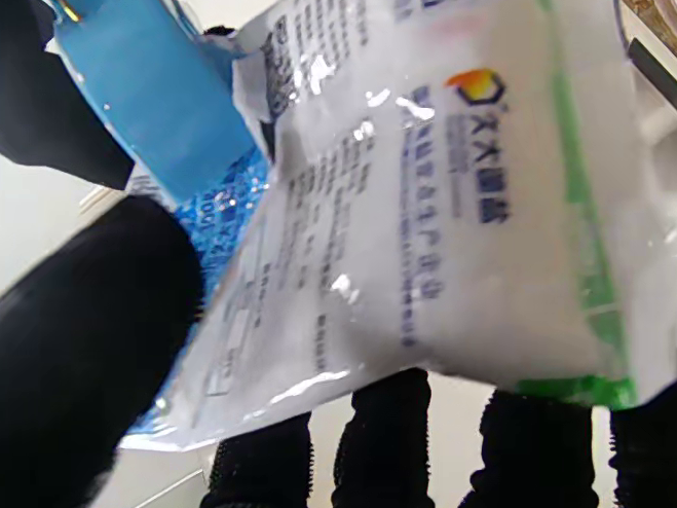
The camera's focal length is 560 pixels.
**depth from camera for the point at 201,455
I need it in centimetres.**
70.6cm

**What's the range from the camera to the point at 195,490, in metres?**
0.691m

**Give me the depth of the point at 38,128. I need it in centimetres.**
17.9cm

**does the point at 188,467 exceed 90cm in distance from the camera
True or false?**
false

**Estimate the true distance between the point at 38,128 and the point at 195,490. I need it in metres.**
0.621m

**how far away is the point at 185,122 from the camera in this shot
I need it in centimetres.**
13.4cm

